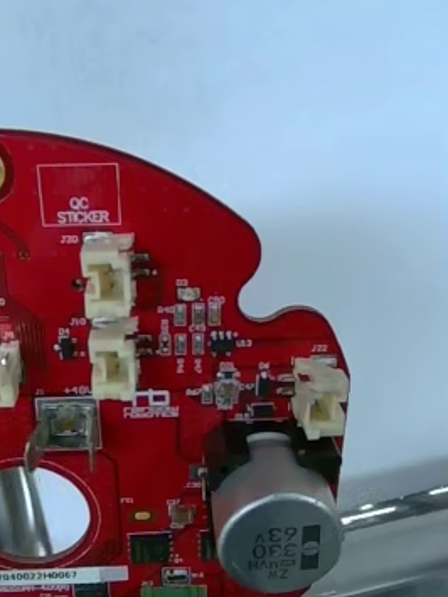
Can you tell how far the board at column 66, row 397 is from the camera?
~0.099 m
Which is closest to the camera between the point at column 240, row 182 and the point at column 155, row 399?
the point at column 155, row 399
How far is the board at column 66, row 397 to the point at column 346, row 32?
~0.140 m
